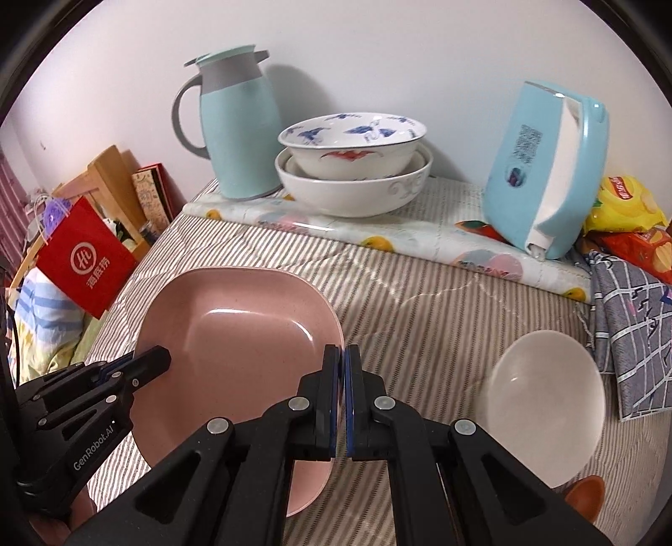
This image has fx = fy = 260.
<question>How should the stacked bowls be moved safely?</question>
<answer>Gently, keeping them level</answer>
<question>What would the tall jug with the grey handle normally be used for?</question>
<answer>It is normally used for holding and pouring drinks.</answer>
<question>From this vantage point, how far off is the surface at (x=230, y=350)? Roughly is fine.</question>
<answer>From the viewpoint of this photo, the surface at (x=230, y=350) is 16 centimeters away.</answer>
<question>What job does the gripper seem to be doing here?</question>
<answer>Handling the pink plate</answer>
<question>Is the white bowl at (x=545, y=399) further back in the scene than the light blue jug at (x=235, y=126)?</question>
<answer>no</answer>
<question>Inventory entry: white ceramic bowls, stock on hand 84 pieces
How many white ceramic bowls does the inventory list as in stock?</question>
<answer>84 pieces</answer>
